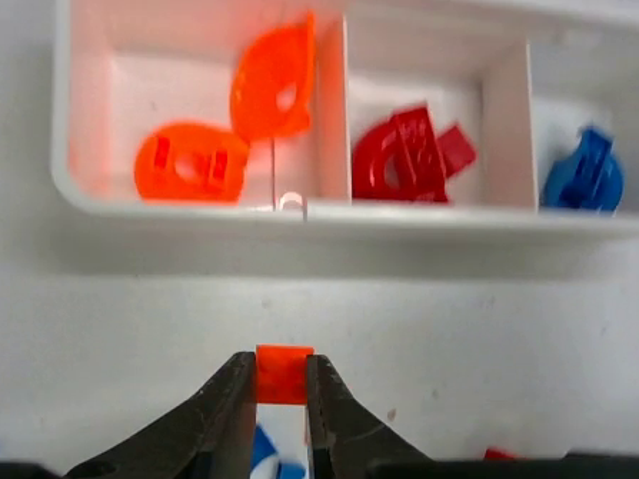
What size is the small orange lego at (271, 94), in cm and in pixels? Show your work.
True size ≈ 4.6 cm
Endpoints: (269, 137), (275, 29)
Size in pixels = √((275 − 269)² + (137 − 29)²) = 108 px
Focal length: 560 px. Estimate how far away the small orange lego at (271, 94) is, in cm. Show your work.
Distance = focal length × true size ÷ size in pixels = 560 × 4.6 ÷ 108 = 23.9 cm
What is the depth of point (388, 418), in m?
0.262
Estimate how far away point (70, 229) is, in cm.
23.4
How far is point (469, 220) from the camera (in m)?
0.210
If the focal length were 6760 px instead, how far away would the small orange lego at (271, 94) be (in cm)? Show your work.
Distance = focal length × true size ÷ size in pixels = 6760 × 4.6 ÷ 108 = 287.9 cm
